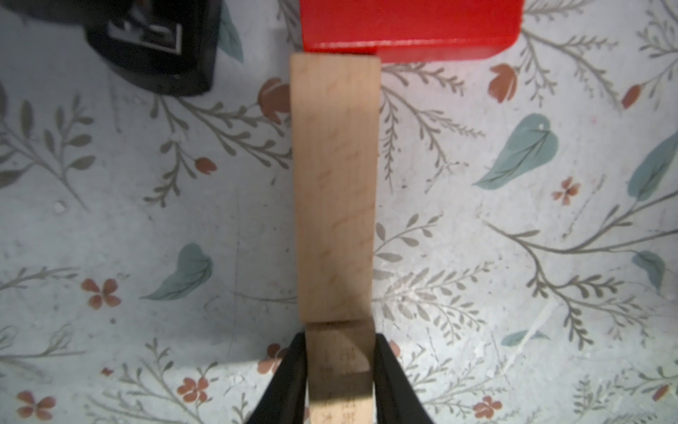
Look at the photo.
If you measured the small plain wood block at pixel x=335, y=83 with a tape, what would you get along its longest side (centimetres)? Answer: 7.4cm
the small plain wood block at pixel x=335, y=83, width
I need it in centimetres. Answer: 2.4cm
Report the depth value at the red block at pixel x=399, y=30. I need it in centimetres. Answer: 6.1cm
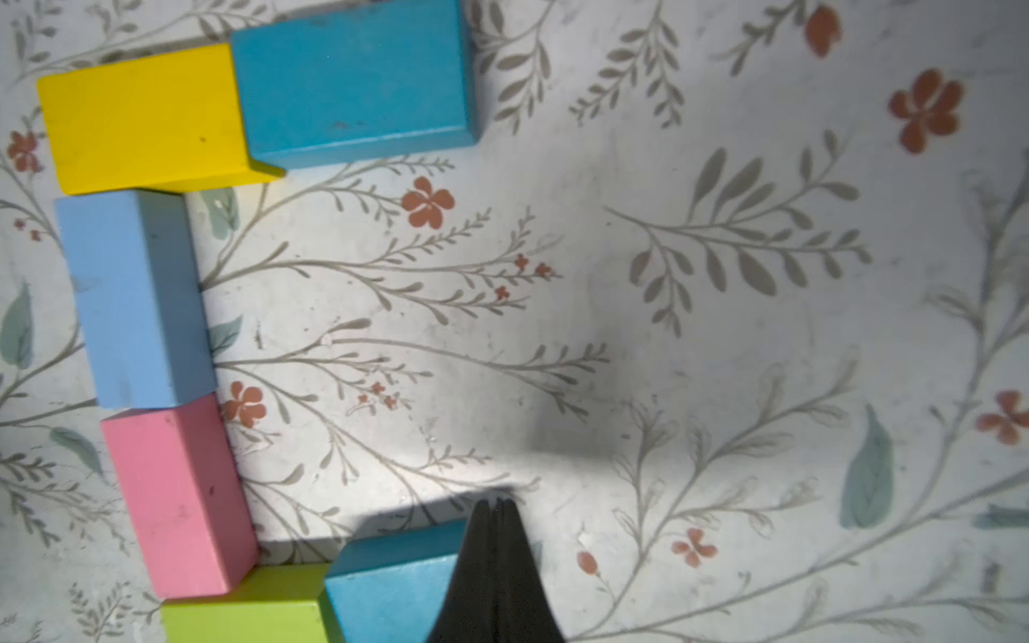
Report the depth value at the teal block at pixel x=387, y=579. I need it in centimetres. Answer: 11.0cm
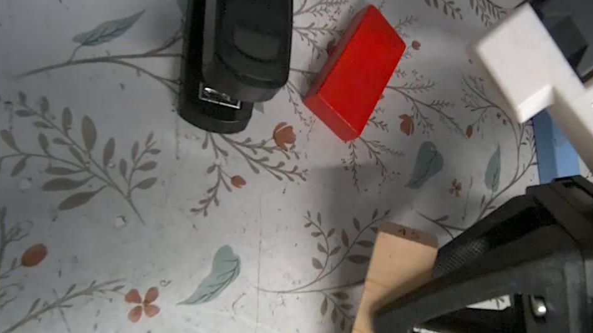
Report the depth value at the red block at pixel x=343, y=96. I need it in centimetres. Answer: 19.6cm
